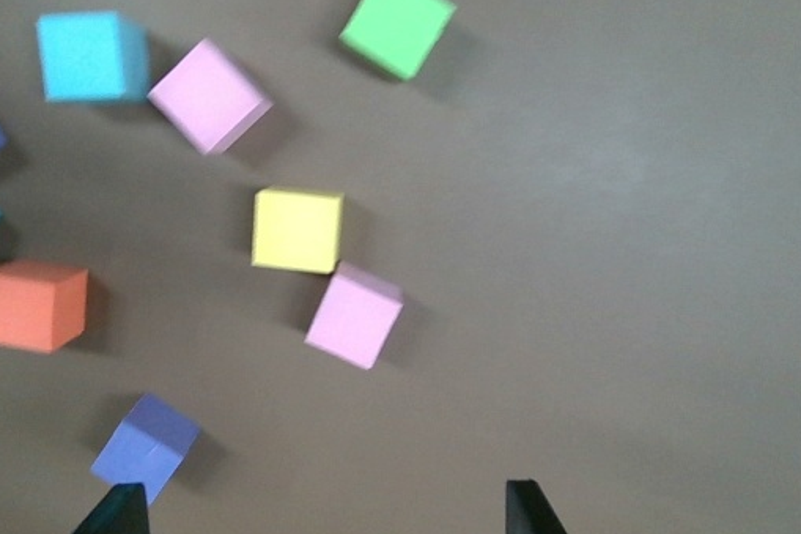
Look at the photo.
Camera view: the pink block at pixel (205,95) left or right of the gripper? Left.
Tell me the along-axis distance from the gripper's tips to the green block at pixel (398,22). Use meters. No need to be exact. 0.31 meters.
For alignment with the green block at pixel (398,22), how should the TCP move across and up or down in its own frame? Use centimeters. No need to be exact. 4 centimeters right / 21 centimeters up.
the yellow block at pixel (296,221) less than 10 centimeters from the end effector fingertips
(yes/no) No.
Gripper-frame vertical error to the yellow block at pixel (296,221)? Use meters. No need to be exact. 0.06 meters up.
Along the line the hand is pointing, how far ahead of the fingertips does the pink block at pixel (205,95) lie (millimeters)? 322 millimeters.
